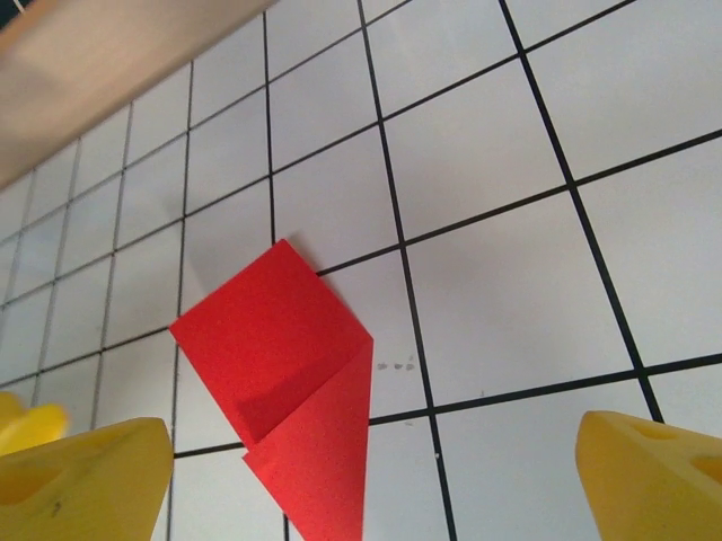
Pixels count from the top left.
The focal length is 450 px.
The gripper's remaining advance to be level with the paper near <283, 351> is 16 centimetres.
The off-center distance of the paper near <283, 351> from the gripper centerline is 5 centimetres left.
